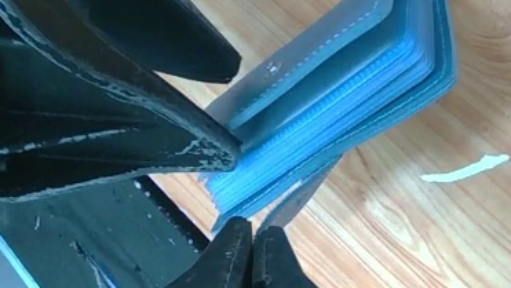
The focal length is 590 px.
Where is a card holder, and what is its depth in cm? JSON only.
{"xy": [364, 68], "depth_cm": 16.9}
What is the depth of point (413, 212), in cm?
23.5
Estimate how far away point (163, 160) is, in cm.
19.1
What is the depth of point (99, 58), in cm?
15.1
